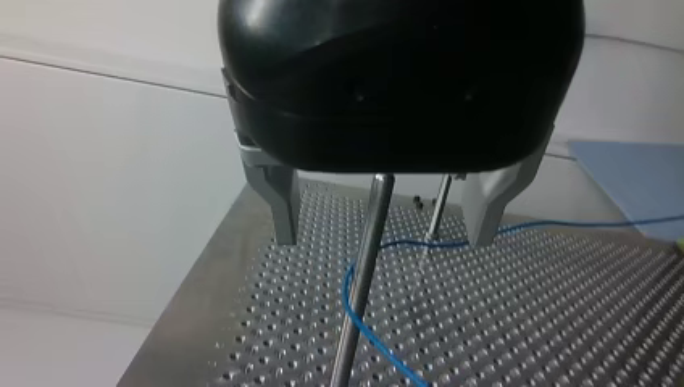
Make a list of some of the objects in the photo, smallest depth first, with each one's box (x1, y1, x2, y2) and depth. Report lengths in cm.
1. metal rod: [331, 174, 395, 387], 25.6 cm
2. metal rod: [426, 174, 452, 242], 59.1 cm
3. light blue sheet: [569, 142, 684, 240], 107.9 cm

